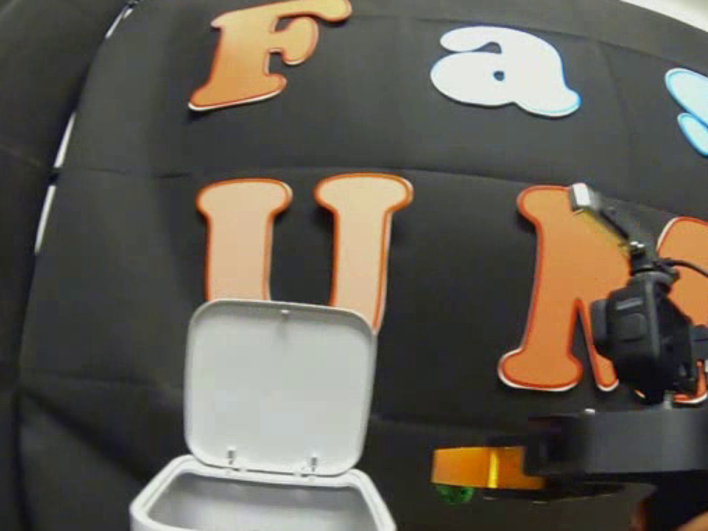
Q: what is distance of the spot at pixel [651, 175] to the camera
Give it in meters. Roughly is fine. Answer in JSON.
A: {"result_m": 0.60}
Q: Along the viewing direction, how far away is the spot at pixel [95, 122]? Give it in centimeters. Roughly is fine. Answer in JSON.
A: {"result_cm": 72}
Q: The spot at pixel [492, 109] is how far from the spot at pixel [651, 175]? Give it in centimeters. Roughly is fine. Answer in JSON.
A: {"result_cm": 28}
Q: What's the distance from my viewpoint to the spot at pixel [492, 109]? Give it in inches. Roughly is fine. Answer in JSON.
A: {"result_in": 26}
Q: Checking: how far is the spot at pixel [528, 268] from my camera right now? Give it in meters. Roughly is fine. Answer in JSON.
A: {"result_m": 0.60}
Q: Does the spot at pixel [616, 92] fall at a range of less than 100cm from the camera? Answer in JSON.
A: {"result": true}
